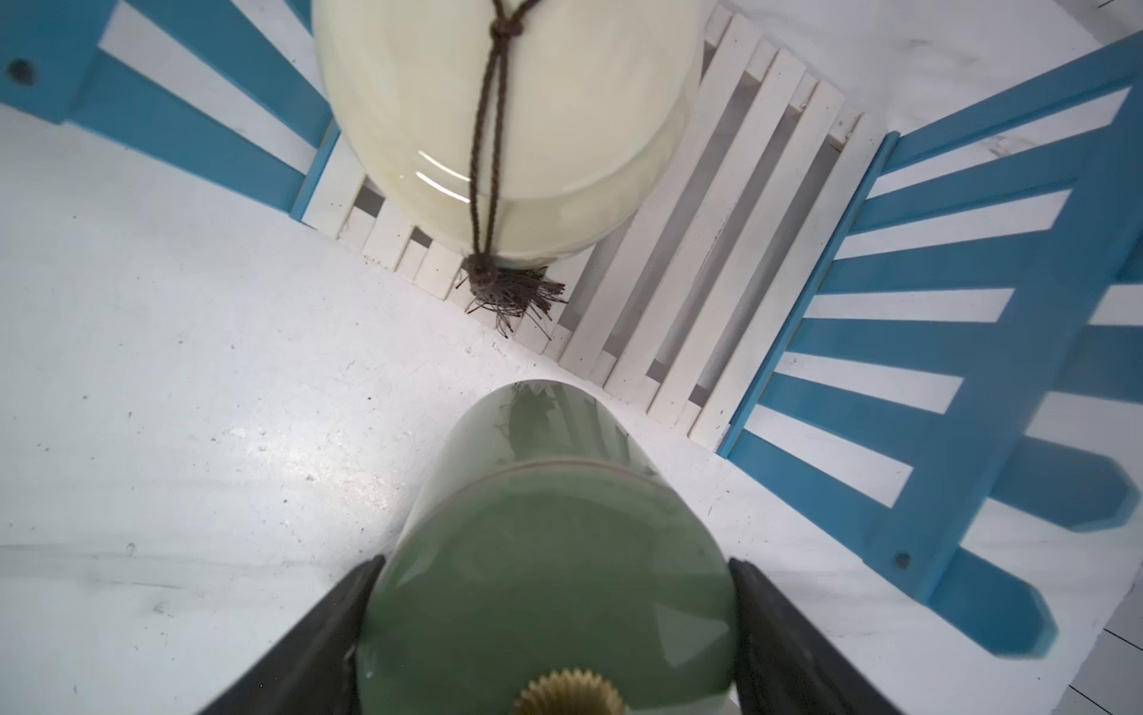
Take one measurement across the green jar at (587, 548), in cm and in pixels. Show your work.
Physical span ~ 6.0 cm
Edge pixels: (396, 548), (718, 548)
Apparent span = 718 - 396 = 322 px
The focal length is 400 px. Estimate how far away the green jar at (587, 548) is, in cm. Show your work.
Distance from the camera = focal length * physical span / apparent span = 400 * 6.0 / 322 = 7.5 cm
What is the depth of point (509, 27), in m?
0.099
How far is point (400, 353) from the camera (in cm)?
24.3
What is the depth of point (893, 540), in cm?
14.6
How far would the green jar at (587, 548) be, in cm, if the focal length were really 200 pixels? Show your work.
Distance from the camera = focal length * physical span / apparent span = 200 * 6.0 / 322 = 3.7 cm
